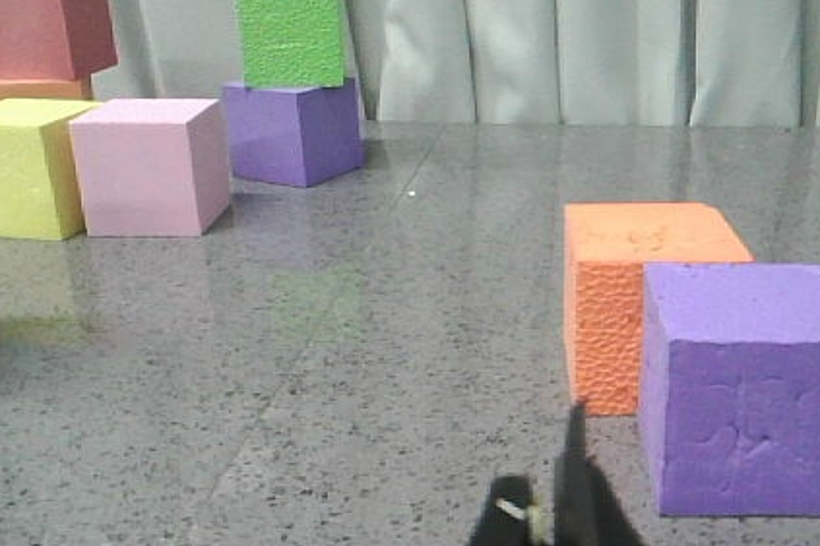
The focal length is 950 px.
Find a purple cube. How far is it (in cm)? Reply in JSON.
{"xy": [758, 392], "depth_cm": 26.8}
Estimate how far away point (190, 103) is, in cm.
53.0
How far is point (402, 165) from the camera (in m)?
0.653
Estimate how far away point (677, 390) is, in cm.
26.8
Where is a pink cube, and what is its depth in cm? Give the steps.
Pixel: (152, 165)
Endpoints: (76, 168), (229, 168)
Size in pixels = 229 - 76 = 153 px
Actual size ≈ 8.0 cm
Depth = focal length × actual size / size in pixels = 950 × 8.0 / 153 = 49.7 cm
